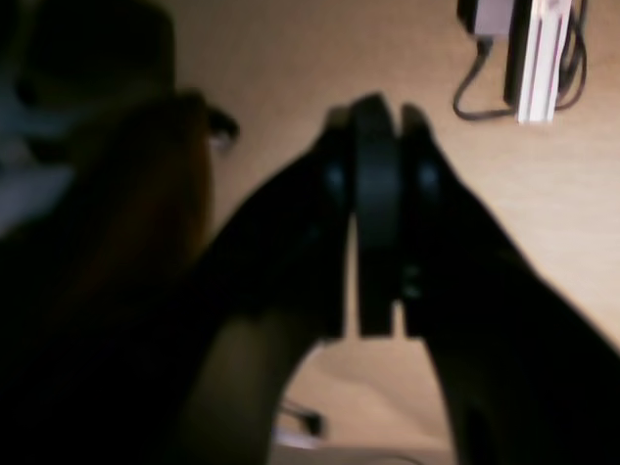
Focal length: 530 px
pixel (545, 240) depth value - 28.0 centimetres
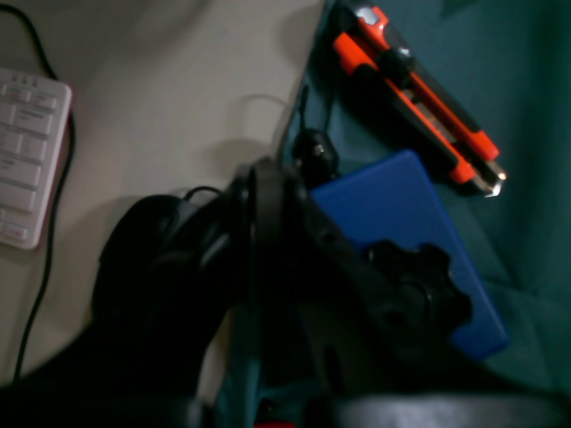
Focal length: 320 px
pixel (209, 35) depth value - 24.0 centimetres
